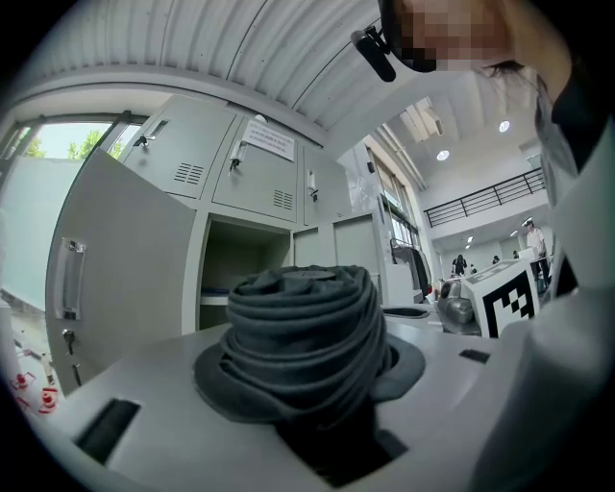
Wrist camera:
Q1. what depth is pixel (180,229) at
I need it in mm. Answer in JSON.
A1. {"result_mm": 256}

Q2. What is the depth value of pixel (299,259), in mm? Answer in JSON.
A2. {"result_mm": 430}

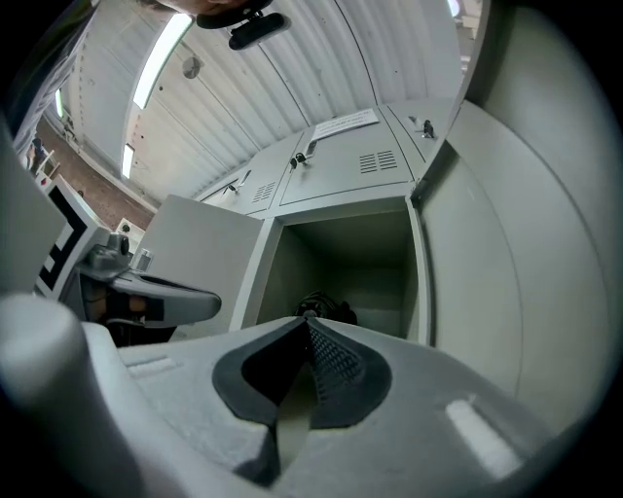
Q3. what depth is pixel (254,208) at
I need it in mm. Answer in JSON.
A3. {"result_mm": 356}

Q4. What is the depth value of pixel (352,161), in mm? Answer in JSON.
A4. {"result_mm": 270}

